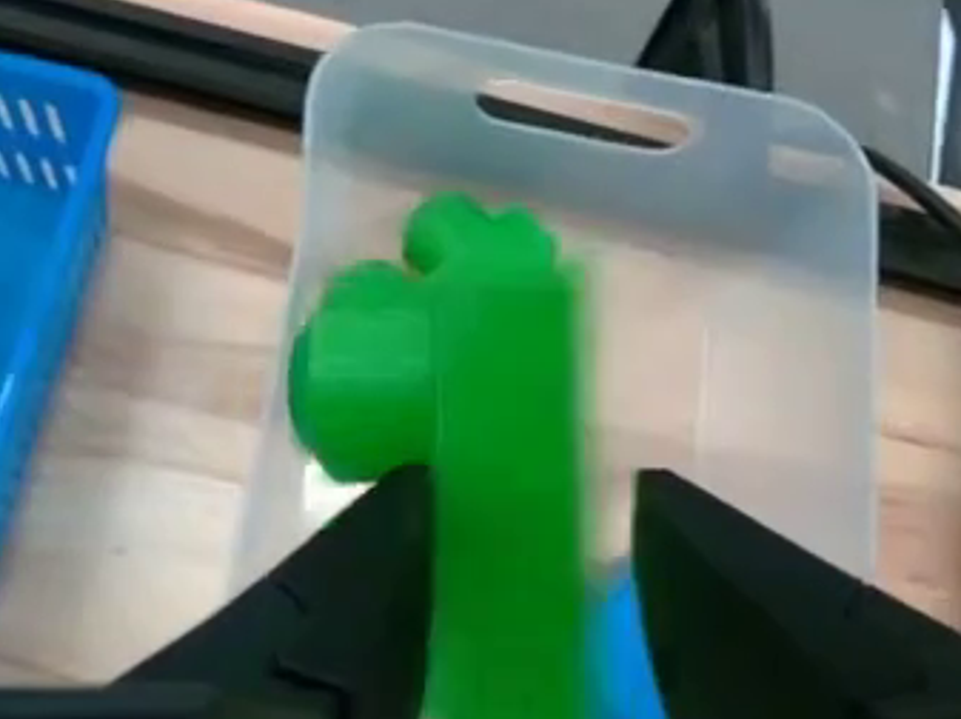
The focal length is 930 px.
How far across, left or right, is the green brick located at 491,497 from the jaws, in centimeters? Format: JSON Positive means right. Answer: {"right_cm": -0.5}
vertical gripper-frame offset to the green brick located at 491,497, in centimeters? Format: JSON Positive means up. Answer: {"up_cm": 0.2}
